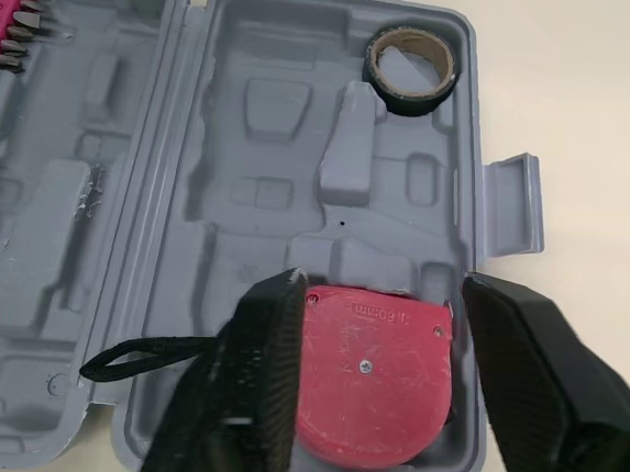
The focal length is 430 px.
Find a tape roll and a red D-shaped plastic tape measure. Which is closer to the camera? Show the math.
Tape roll: at (419, 42), depth ~ 19.4 cm
Red D-shaped plastic tape measure: at (375, 369), depth ~ 14.2 cm
Depths: 14.2 < 19.4
Closer to the camera: red D-shaped plastic tape measure
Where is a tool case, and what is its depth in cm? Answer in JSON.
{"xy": [167, 124], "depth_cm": 16.1}
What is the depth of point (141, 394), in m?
0.136
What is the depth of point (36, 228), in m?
0.146
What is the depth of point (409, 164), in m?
0.182
